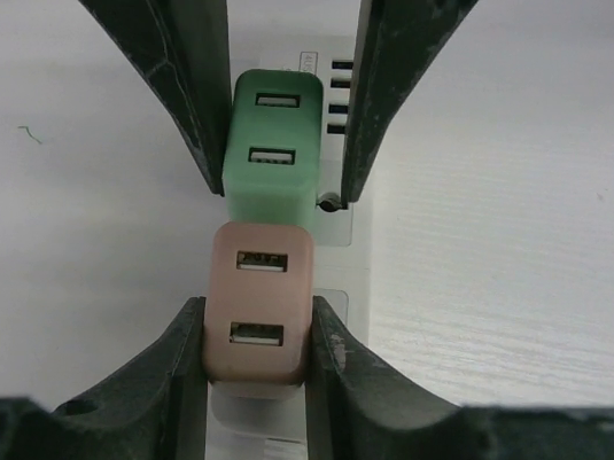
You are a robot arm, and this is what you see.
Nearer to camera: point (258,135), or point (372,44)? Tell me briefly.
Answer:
Point (372,44) is nearer the lens.
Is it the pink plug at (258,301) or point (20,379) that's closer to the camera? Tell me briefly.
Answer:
The pink plug at (258,301) is closer to the camera.
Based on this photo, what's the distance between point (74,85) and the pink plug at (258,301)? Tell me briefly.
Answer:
They're about 18.3 centimeters apart.
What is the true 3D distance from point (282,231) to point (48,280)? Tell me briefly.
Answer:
Estimated: 12.6 centimeters.
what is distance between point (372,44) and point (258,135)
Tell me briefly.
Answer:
It comes to 4.5 centimeters.
